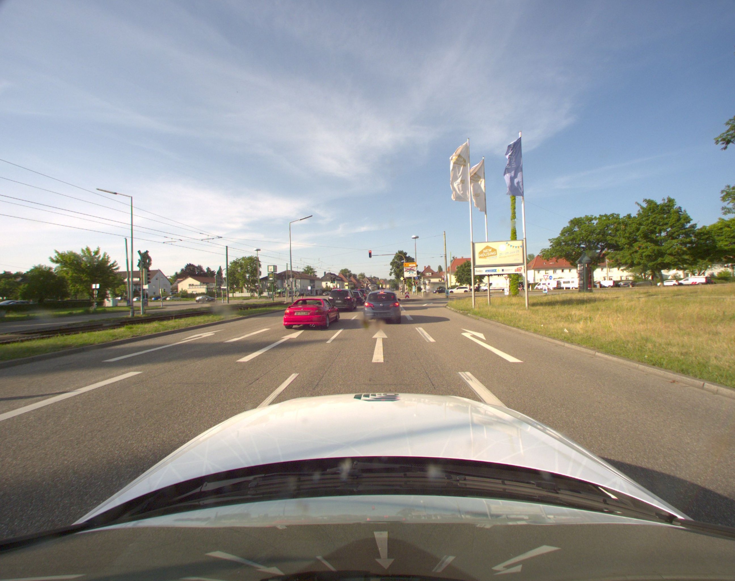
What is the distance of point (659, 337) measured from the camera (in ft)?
24.5

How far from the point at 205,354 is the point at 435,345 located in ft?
19.0

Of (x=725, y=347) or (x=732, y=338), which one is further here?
(x=732, y=338)

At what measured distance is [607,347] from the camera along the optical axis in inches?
252

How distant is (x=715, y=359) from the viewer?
5.24 m

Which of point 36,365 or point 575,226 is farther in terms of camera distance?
point 575,226

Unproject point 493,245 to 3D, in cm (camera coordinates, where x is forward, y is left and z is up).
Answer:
(1772, -778, 276)

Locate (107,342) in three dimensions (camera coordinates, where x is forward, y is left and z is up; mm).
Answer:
(7913, 7618, -1511)

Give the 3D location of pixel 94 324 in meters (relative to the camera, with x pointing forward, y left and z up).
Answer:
(16.16, 16.32, -2.09)

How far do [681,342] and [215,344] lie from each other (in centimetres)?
1210

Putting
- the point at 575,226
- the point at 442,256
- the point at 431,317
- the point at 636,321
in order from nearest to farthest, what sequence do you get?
the point at 636,321 < the point at 431,317 < the point at 442,256 < the point at 575,226

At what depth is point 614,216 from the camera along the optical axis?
48.5 meters

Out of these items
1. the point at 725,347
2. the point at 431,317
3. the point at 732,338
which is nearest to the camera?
the point at 725,347

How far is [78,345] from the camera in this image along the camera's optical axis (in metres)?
7.30

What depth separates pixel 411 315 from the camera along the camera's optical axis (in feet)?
52.8

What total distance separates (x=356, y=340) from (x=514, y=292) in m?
28.6

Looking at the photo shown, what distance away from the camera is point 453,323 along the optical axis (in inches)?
474

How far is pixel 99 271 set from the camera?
155ft

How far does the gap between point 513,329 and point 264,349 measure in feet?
27.6

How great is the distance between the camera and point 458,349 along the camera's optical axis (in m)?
6.82

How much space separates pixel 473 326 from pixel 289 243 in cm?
2142

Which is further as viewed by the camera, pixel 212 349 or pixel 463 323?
pixel 463 323

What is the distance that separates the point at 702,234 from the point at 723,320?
33443 millimetres
